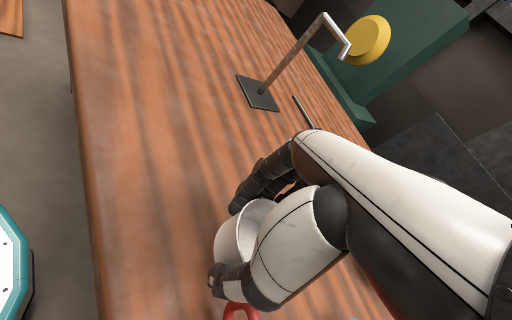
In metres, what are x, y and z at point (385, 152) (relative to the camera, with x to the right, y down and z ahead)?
(1.016, -0.059, 1.647)

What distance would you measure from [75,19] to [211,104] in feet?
0.808

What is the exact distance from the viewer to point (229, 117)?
44.4cm

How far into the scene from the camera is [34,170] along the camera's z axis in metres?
0.876

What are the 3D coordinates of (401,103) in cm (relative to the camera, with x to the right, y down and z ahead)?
(171.3, -66.5, 247.0)

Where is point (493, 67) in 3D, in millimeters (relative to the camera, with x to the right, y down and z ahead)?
(2283, -889, 2017)

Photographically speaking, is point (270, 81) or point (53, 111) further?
point (53, 111)

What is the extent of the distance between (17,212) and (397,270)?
1191 millimetres

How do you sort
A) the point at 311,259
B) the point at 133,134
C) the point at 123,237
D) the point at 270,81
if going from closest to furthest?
the point at 311,259, the point at 123,237, the point at 133,134, the point at 270,81

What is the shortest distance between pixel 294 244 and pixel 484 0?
3.117m

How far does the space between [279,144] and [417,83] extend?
278.3 centimetres

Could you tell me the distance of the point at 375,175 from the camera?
89 millimetres

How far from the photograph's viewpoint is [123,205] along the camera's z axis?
24.1 centimetres

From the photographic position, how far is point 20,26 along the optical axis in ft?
3.737

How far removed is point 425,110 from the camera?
231.6cm

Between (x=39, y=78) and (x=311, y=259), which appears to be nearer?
(x=311, y=259)

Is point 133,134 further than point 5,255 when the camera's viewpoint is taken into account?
No

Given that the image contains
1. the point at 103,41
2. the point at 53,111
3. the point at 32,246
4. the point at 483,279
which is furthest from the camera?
the point at 53,111

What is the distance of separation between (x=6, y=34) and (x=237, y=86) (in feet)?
4.714

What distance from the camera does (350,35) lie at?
154.7 cm

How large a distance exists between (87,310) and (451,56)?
11.375ft

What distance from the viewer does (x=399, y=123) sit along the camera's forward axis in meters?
2.493

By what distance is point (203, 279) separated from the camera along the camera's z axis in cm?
25.1
